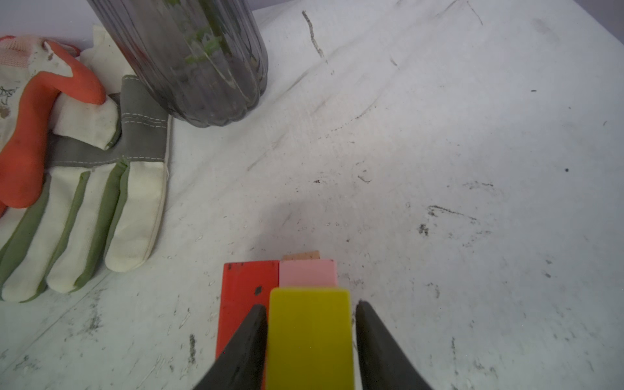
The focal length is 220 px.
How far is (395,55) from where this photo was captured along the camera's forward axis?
0.218 meters

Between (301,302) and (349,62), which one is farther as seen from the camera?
(349,62)

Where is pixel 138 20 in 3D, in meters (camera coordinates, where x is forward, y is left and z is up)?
(0.126, 0.097, 0.090)

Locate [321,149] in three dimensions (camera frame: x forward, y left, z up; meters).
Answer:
(0.186, -0.011, 0.031)

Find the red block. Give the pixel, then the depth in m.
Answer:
(248, 293), 0.109 m

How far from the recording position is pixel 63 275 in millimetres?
147

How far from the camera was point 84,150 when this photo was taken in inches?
7.28

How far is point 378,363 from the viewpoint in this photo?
6.6cm

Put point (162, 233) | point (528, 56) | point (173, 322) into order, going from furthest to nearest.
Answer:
point (528, 56), point (162, 233), point (173, 322)

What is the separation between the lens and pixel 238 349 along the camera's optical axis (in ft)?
0.225

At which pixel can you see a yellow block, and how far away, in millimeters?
(309, 337), 72 millimeters

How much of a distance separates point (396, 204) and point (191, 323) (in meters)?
0.163

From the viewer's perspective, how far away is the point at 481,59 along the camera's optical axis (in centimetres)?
21.1

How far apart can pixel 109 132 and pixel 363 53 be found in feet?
0.787

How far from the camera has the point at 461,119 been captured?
0.621 feet

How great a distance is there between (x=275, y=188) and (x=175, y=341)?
0.380 ft

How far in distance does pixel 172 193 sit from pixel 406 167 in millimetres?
191

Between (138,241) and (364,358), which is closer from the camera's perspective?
(364,358)

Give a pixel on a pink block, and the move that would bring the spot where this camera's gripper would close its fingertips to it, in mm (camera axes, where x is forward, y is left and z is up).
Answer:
(308, 273), offset (16, -1, 10)

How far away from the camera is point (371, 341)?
7.2 centimetres
